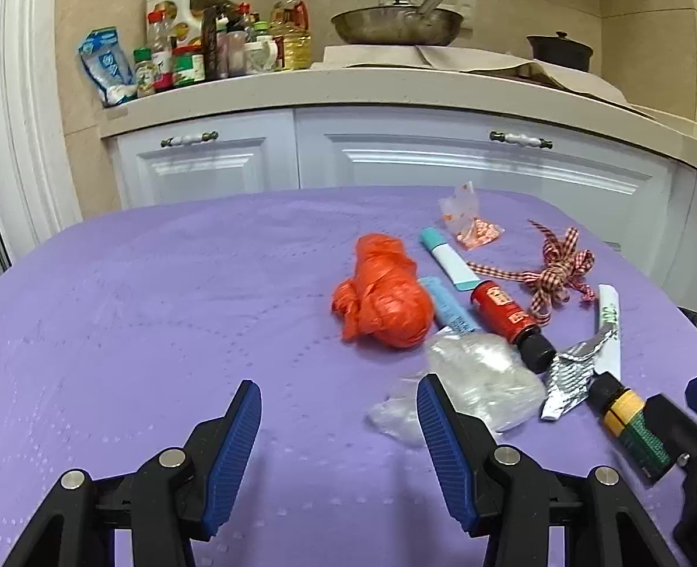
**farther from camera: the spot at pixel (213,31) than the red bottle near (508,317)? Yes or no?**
yes

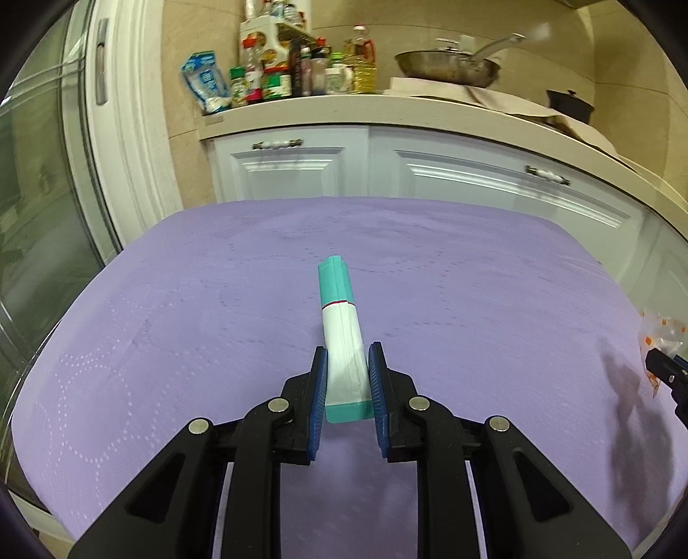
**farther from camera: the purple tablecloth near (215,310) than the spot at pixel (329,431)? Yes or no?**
yes

